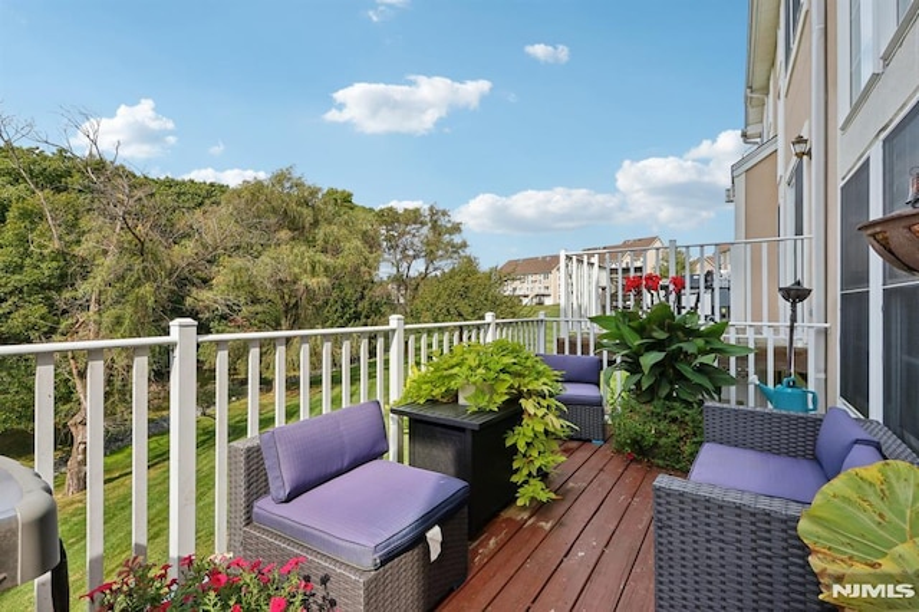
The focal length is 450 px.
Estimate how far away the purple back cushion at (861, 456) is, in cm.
164.6
